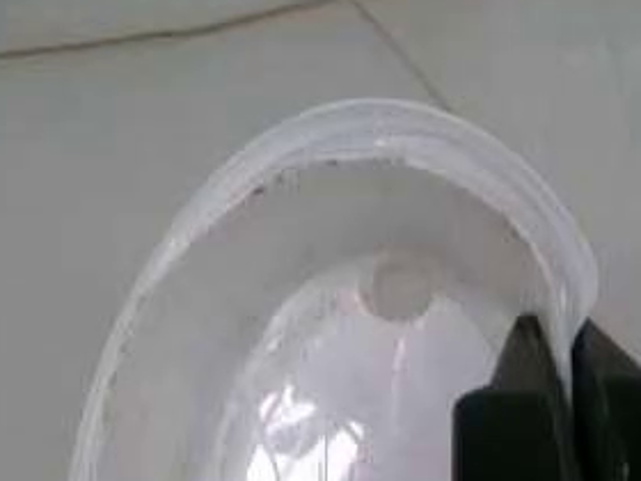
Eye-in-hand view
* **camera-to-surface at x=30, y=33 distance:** 47.6 cm
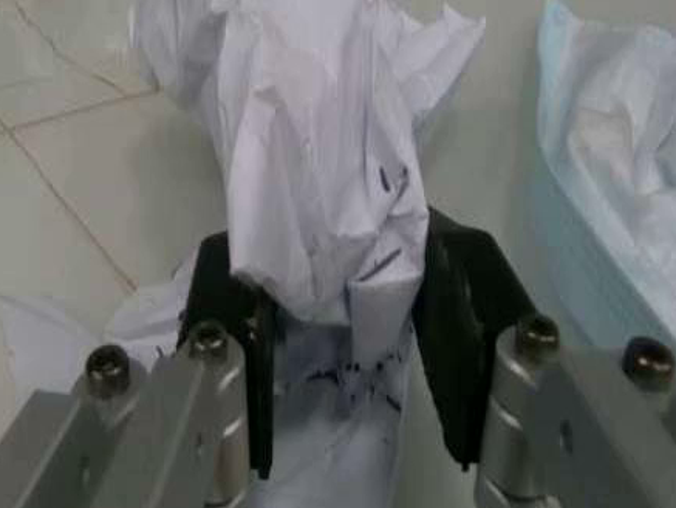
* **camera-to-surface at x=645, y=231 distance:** 15.5 cm
